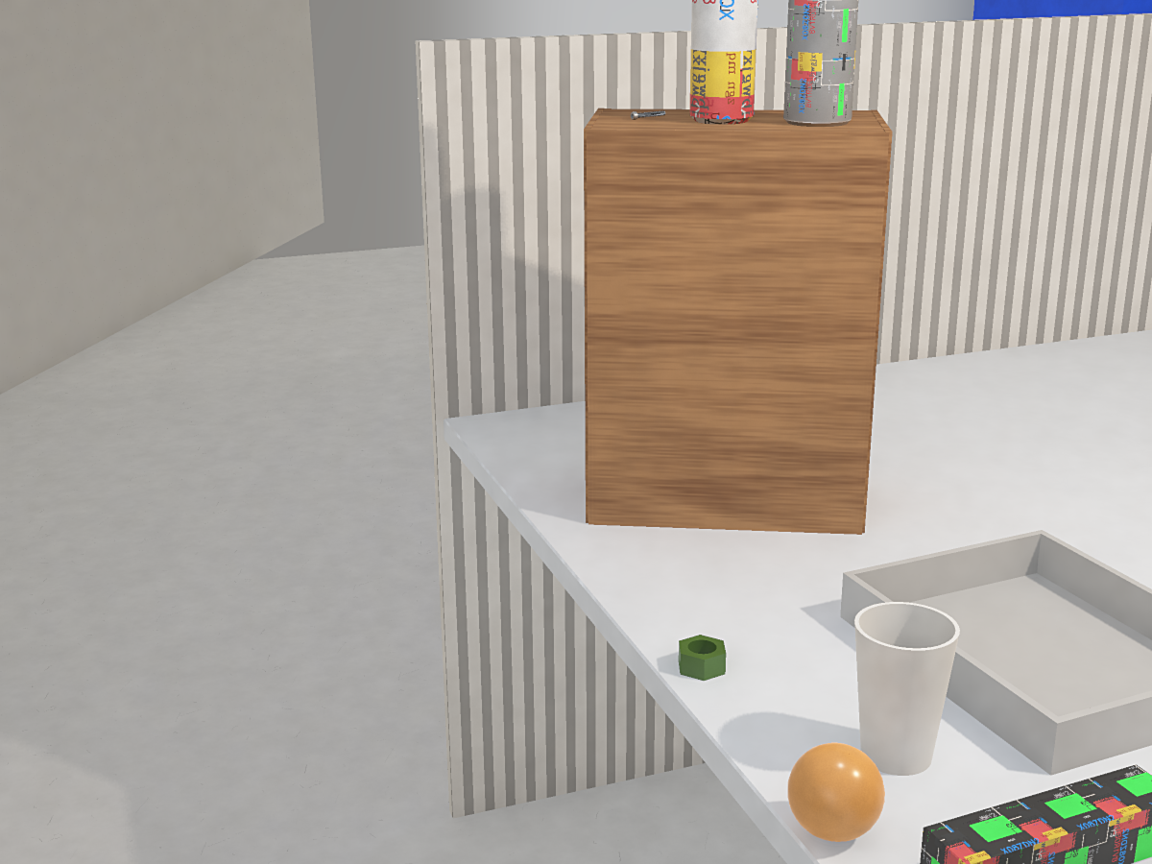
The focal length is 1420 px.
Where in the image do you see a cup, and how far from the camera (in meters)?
(902, 682), 1.027 meters

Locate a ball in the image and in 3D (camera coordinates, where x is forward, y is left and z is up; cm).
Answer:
(835, 792), at (95.5, -17.4, -24.2)

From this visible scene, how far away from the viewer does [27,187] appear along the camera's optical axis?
3.880 m

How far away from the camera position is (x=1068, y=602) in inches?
51.96

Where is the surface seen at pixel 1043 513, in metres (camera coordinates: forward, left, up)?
(1.522, -0.500, -0.087)

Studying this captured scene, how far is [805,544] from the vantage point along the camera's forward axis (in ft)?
4.759

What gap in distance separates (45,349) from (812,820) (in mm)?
3511

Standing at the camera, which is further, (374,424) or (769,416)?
(374,424)

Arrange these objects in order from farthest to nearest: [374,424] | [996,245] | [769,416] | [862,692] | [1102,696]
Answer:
[374,424] → [996,245] → [769,416] → [1102,696] → [862,692]

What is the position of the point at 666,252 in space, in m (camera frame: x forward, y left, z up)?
(1.392, -0.089, 0.176)

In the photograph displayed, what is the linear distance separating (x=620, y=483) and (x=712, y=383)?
0.145 metres

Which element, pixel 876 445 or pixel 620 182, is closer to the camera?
pixel 620 182

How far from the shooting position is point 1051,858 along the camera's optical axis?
0.927 meters

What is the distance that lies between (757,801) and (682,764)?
1.115m

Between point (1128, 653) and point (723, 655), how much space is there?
13.98 inches

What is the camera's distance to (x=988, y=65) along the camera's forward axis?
192.9 centimetres

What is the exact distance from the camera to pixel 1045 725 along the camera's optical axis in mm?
1059

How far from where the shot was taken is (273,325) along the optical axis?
174.87 inches

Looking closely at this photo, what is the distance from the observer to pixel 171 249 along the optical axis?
4.679 m
